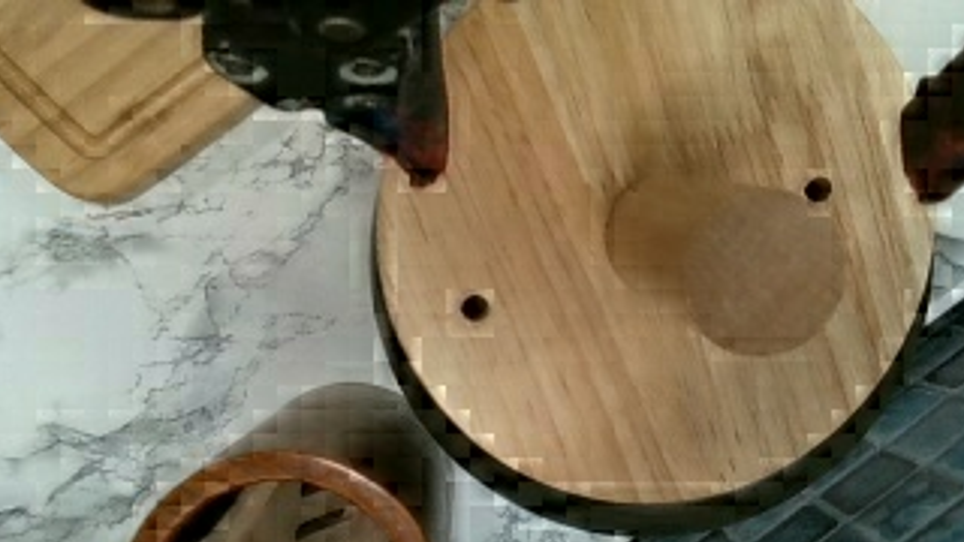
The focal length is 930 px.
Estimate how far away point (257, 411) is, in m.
0.398
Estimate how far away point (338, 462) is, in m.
0.256
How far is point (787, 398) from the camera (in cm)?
24.7
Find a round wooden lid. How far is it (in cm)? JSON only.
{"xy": [652, 269], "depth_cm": 19.3}
